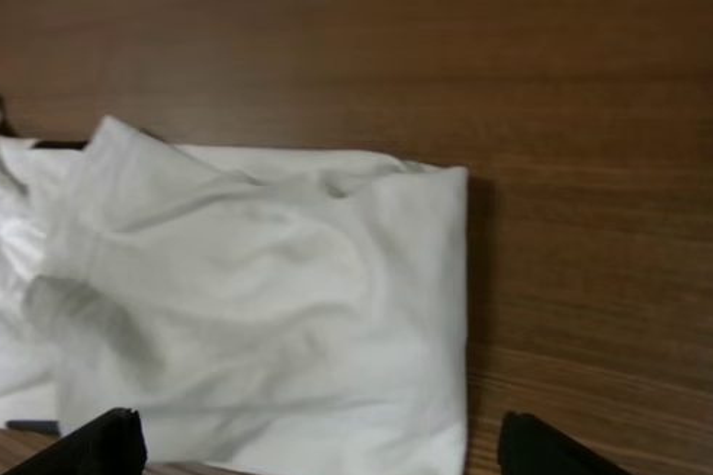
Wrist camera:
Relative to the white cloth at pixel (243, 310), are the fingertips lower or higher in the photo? Lower
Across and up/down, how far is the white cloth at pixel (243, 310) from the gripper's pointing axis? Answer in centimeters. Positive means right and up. -4.1, -5.5
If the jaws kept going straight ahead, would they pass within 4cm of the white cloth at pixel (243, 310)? No
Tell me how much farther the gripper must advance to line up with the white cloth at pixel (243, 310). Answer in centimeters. 14.1
